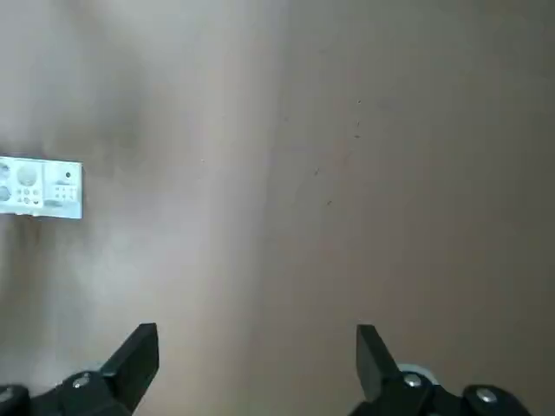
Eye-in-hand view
Question: Is it the point at (257, 300) or the point at (479, 388) that's closer to the camera?
A. the point at (479, 388)
B. the point at (257, 300)
Answer: A

Question: Calculate the distance from the point at (31, 133) to the point at (479, 388).
A. 666.4 cm
B. 71.5 cm
C. 316.7 cm
D. 150.5 cm
Answer: B

Question: Let me know the depth of the point at (31, 133).
A. 58.3 cm
B. 28.2 cm
Answer: A

Question: Tell me how far into the scene the point at (429, 242) sits, measured from the camera.
A. 86.3 cm
B. 36.6 cm
C. 23.8 cm
D. 56.2 cm
Answer: D

Question: Does the gap between the lens and the point at (410, 172) exceed 30 cm?
A. No
B. Yes
Answer: B

Question: What's the depth of the point at (201, 137) in this frame?
A. 31.6 cm
B. 56.5 cm
Answer: B

